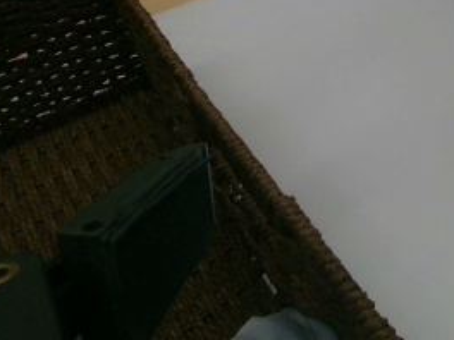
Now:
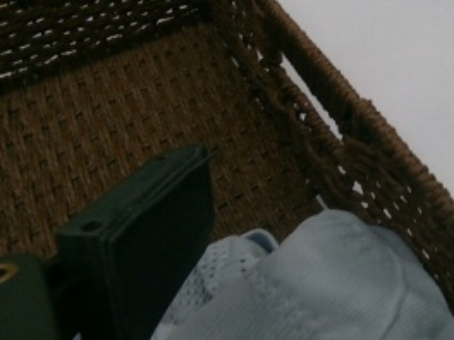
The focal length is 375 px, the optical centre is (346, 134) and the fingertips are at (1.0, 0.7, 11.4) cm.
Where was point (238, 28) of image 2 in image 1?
[170, 104]
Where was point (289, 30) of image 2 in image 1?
[210, 119]
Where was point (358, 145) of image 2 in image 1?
[285, 241]
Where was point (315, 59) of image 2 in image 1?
[236, 152]
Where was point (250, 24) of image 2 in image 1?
[178, 104]
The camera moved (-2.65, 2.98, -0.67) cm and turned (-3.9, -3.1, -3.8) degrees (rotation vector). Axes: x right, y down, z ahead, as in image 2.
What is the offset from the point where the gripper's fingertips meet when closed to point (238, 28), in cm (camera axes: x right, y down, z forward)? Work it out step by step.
In image 1: (170, 104)
Lens distortion: small
With the camera's turn undone = (170, 104) rotated by (3.9, 3.1, 3.8) degrees = (196, 68)
Shift in x = 196 - 238 = -42 px
Pixels from centre = 196 - 346 = -150 px
Depth = (focal length * move right - pixels from centre * move ahead) / shift = (375 * (-2.65) - (-150) * (-0.67)) / (-42) = (-993.75 - 100.5) / (-42) = -1094.25 / (-42) = 26.1 cm
Right of the camera = (x - centre x) * depth / focal length = (238 - 346) * 26.1 / 375 = -7.5 cm
Down from the camera = (y - centre y) * depth / focal length = (28 - 134) * 26.1 / 375 = -7.4 cm
Offset = (right, down, depth) - fingertips = (-7.5, -7.4, 26.1) - (1.0, 0.7, 11.4) = (-8.5, -8.1, 14.7) cm
Between the fingers? no
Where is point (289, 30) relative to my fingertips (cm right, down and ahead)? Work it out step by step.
In image 1: (210, 119)
Lens distortion: small
With the camera's turn undone = (210, 119) rotated by (3.9, 3.1, 3.8) degrees = (234, 86)
Shift in y = 86 - 30 = 56 px
Pixels from centre = 86 - 134 = -48 px
Depth = (focal length * move down - pixels from centre * move ahead) / shift = (375 * 2.98 - (-48) * (-0.67)) / 56 = (1117.5 - 32.16) / 56 = 1085.34 / 56 = 19.4 cm
Right of the camera = (x - centre x) * depth / focal length = (289 - 346) * 19.4 / 375 = -2.9 cm
Down from the camera = (y - centre y) * depth / focal length = (30 - 134) * 19.4 / 375 = -5.4 cm
Offset = (right, down, depth) - fingertips = (-2.9, -5.4, 19.4) - (1.0, 0.7, 11.4) = (-3.9, -6.1, 8.0) cm
Between the fingers? no
